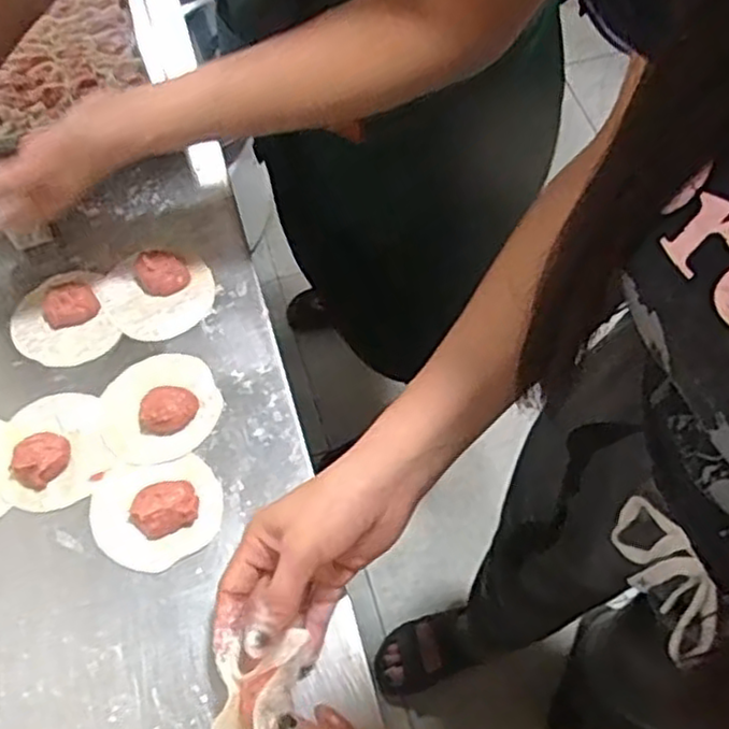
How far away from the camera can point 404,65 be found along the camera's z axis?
0.457 meters

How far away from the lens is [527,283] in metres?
0.407

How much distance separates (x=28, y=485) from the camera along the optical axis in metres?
0.493

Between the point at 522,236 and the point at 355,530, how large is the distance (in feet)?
0.609

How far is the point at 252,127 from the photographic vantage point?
0.478 meters

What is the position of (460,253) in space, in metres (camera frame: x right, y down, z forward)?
(0.104, -0.120, 0.813)

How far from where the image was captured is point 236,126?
1.557 ft

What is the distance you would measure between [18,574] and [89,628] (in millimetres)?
61

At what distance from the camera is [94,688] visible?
1.450 ft

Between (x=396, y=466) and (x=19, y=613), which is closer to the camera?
(x=396, y=466)

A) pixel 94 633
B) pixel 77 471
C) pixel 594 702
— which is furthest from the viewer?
pixel 594 702

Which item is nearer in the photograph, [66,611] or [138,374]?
[66,611]

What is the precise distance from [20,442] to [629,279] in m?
0.402

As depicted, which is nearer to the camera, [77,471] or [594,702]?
[77,471]

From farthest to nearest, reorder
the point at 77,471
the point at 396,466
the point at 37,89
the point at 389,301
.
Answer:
the point at 389,301 → the point at 37,89 → the point at 77,471 → the point at 396,466

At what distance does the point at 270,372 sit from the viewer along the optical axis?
1.776 ft

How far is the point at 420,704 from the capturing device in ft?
3.799

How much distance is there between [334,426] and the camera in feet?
4.494

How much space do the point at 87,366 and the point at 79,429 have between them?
0.050 metres

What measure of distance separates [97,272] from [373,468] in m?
0.304

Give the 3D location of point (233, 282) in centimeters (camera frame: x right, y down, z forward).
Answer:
(-10.0, -6.3, 58.0)

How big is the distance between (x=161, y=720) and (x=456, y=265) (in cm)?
54.4

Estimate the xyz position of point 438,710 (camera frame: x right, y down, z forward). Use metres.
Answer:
(0.113, 0.531, 1.157)
